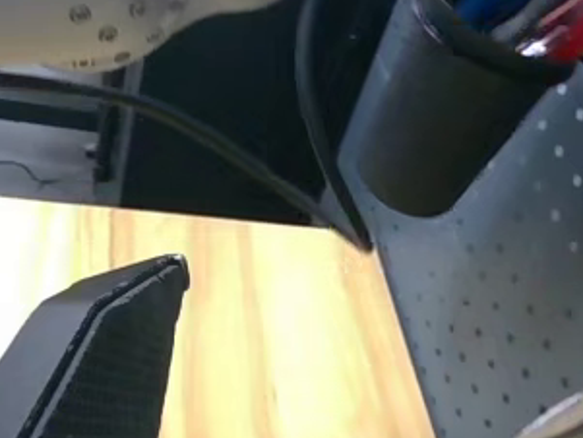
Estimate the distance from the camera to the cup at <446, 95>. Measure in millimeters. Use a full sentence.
The distance from the camera to the cup at <446, 95> comes out to 321 mm.
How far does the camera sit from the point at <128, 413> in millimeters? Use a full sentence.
The depth at the point at <128, 413> is 86 mm.
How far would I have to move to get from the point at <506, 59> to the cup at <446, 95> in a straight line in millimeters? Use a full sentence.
The point at <506, 59> and the cup at <446, 95> sit about 34 mm from each other.
